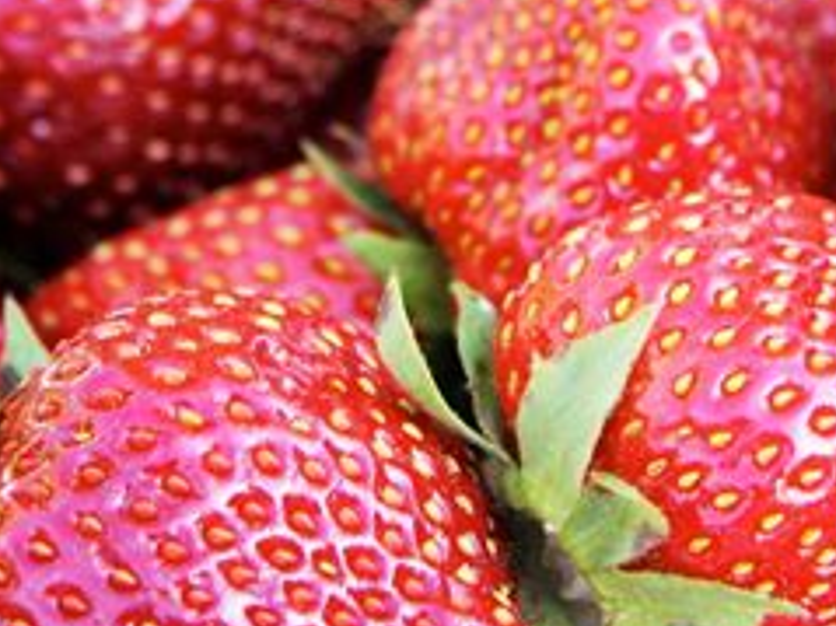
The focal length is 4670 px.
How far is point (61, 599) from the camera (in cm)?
23.6
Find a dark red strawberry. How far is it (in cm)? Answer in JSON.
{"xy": [778, 463], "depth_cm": 24.2}
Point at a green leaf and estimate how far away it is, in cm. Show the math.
Location: (575, 410)
Edges: (529, 505), (652, 302)
Size in the image = √((652 - 529)² + (505 - 302)²) = 237 px
Physical size ≈ 1.2 cm
Distance from the camera = focal length · physical size / size in the image = 4670 · 1.2 / 237 = 23.6 cm
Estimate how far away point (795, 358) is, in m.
0.244
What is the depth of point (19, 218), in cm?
30.5
